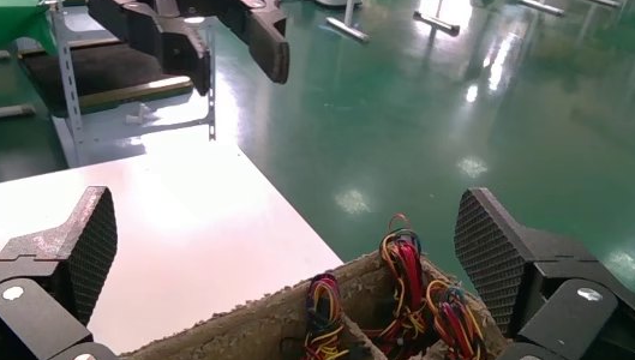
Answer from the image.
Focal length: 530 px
what depth is the spot at pixel (179, 85) at

180 cm.

Distance, the spot at pixel (334, 10) to the spot at pixel (418, 47)?

97 cm.

In terms of distance to the camera, which is greater: the spot at pixel (334, 10) or the spot at pixel (418, 47)?

The spot at pixel (334, 10).

what depth is the spot at pixel (615, 225) at

217 cm.

What's the distance to the spot at pixel (213, 115) from the camera position?

180 cm.

Length of the straight line joining the spot at pixel (401, 273) and the spot at pixel (179, 85)?

149 cm.

